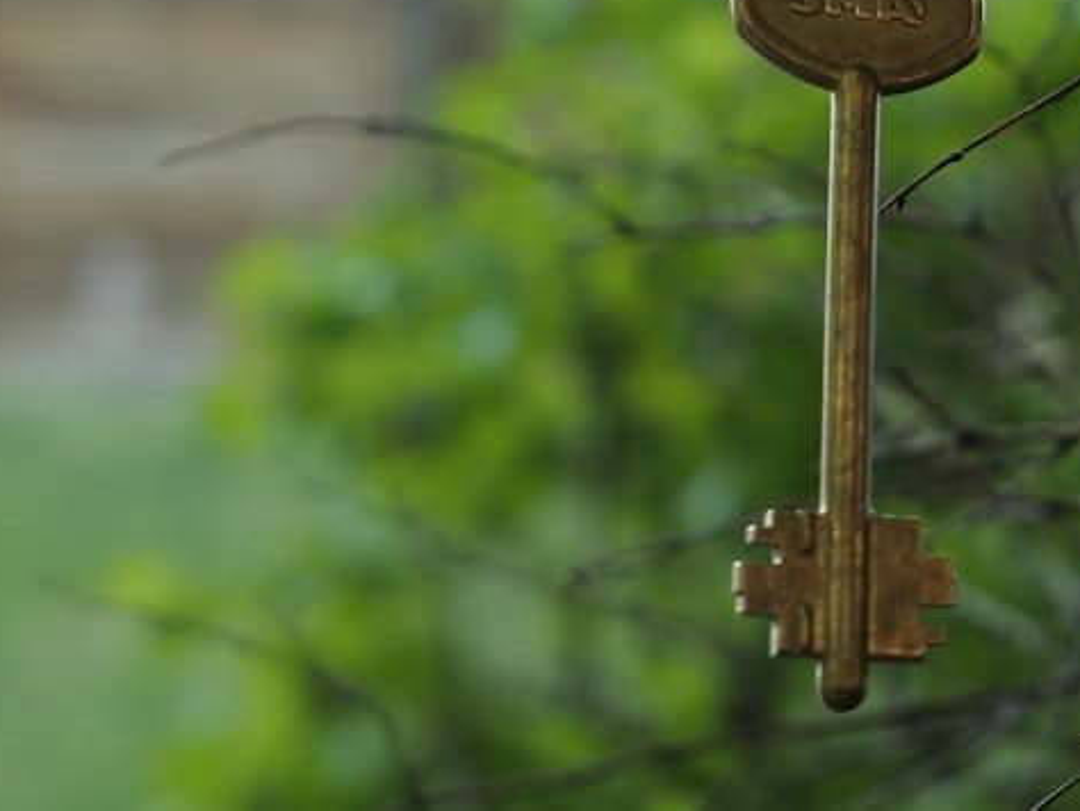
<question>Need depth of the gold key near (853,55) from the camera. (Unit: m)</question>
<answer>0.423 m.</answer>
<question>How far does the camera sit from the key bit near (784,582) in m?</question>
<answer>0.411 m.</answer>
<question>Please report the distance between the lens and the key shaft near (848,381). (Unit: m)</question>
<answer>0.412 m.</answer>
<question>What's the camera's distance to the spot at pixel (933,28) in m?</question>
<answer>0.426 m.</answer>
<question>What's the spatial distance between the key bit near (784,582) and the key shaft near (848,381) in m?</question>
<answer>0.023 m.</answer>
